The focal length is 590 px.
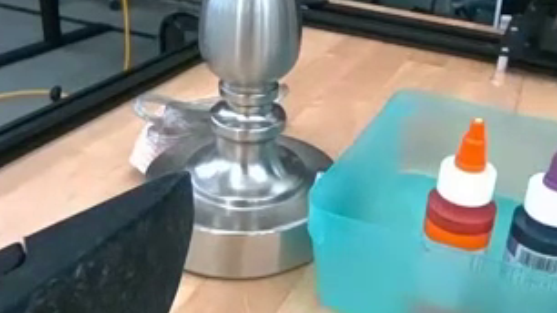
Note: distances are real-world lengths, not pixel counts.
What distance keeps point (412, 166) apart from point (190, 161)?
182mm

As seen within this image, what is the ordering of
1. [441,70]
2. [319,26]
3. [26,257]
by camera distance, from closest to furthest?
[26,257]
[441,70]
[319,26]

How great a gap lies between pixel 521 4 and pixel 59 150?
0.798m

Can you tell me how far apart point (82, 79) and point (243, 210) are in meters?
2.382

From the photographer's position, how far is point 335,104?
0.588 metres

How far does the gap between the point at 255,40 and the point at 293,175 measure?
9.5 centimetres

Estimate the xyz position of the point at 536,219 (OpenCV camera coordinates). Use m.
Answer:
(0.126, 0.031, 0.278)

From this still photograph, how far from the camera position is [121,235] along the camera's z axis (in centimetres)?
8.7

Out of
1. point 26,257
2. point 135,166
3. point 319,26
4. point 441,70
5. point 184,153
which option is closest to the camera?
point 26,257

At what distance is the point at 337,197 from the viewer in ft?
1.181

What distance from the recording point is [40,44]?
9.123 feet

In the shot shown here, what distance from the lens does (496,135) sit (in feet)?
1.360

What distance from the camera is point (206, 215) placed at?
13.83 inches

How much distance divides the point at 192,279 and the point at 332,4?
602 mm

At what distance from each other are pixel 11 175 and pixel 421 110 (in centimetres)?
29.6

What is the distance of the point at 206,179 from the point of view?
0.362m

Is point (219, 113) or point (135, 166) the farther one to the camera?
point (135, 166)

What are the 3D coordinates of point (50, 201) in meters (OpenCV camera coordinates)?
(-0.148, 0.028, 0.415)

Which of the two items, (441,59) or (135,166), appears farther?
(441,59)

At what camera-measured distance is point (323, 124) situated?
1.779 ft

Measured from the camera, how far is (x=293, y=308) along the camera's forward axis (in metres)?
0.335

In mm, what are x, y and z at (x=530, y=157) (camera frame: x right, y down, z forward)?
(182, 1, 407)

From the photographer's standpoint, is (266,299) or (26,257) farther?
(266,299)
